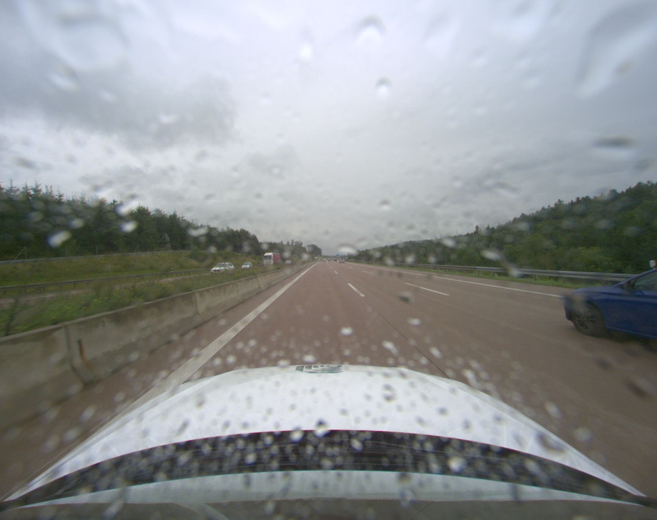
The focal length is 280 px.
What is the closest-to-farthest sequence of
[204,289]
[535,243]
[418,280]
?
[204,289] → [418,280] → [535,243]

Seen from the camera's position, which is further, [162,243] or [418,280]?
[162,243]

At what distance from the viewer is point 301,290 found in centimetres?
1370

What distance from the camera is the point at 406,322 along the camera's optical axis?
22.4 feet

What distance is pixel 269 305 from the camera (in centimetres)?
954

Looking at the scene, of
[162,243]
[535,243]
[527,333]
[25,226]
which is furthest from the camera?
[162,243]

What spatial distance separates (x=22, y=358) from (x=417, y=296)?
10.8 m

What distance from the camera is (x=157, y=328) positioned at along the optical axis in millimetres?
5076

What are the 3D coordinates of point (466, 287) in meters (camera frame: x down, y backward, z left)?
(1.36, -14.60, -6.87)

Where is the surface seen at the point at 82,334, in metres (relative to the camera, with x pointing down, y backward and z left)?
(0.93, -3.48, 3.14)

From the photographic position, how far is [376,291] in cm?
1315

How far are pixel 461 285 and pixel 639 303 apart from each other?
1110 cm

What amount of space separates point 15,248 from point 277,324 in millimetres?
44953

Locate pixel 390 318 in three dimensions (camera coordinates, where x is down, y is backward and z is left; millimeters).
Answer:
(1466, -7336, -1565)

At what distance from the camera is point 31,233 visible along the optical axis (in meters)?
34.5

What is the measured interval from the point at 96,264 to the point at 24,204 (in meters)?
12.6

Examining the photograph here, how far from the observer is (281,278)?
819 inches

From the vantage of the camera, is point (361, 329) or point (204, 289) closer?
point (361, 329)

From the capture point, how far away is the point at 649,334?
4.70 m

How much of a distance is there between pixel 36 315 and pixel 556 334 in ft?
27.3

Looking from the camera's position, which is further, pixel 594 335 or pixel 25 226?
pixel 25 226

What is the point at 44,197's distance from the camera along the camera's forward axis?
125ft

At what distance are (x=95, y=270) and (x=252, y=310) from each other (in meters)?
34.6
